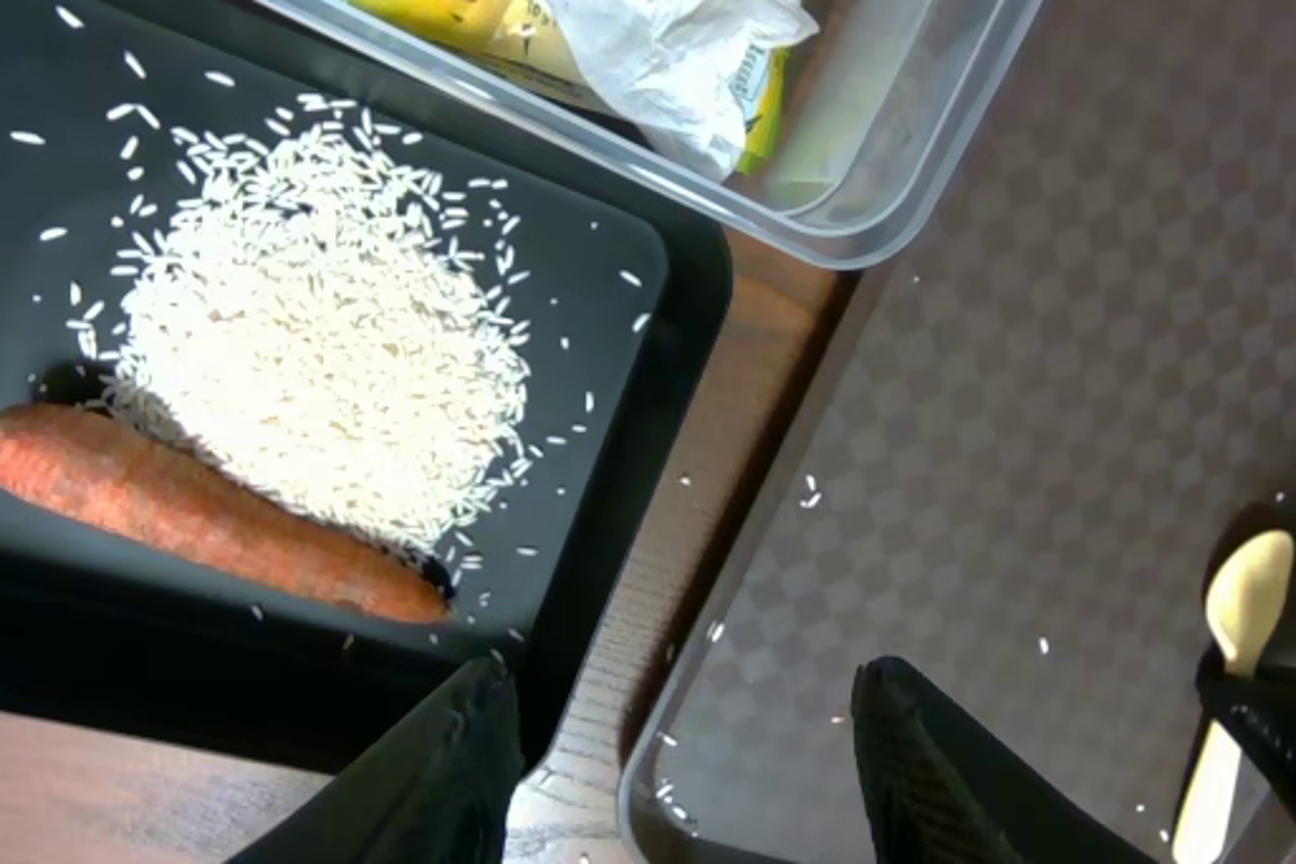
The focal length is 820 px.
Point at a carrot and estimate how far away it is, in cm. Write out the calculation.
Location: (61, 458)
Edges: (199, 565), (229, 484)
Apparent size = √((229 - 199)² + (565 - 484)²) = 86 px
Actual size ≈ 2.3 cm
Depth = focal length × actual size / apparent size = 820 × 2.3 / 86 = 21.9 cm
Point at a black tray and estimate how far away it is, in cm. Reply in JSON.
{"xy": [112, 640], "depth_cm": 24.2}
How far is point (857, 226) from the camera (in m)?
0.16
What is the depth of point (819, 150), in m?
0.21
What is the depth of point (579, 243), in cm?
24.4
